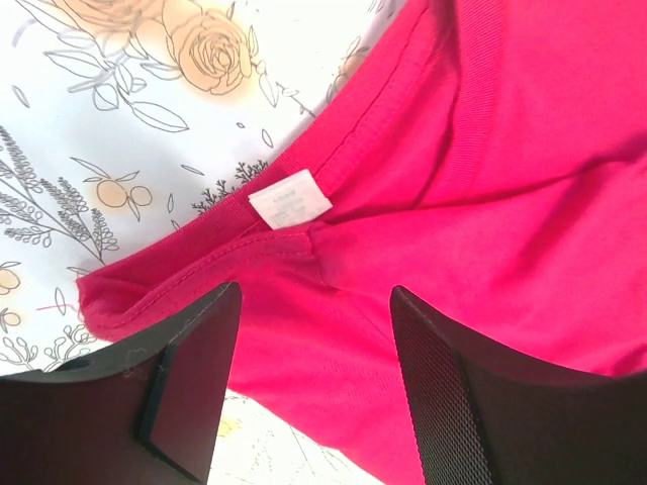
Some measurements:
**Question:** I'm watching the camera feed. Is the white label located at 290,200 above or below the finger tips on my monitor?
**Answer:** above

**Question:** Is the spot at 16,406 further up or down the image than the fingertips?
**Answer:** down

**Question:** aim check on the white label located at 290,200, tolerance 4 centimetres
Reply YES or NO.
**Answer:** YES

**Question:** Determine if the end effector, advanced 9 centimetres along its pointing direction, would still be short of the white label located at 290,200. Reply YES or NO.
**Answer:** NO

